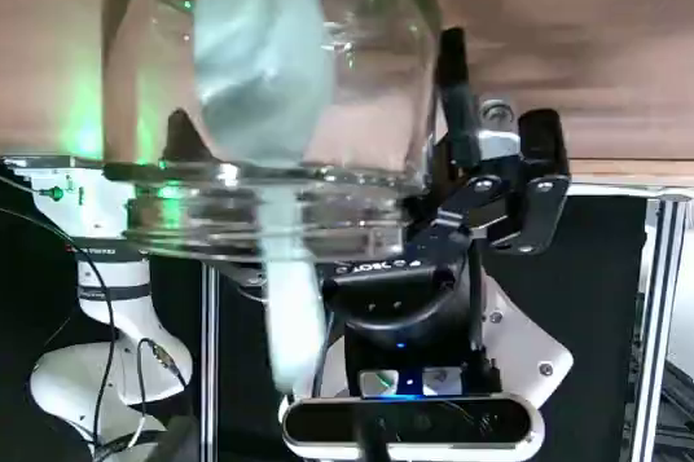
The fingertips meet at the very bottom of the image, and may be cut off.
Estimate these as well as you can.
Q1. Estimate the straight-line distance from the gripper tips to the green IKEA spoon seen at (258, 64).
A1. 109 mm

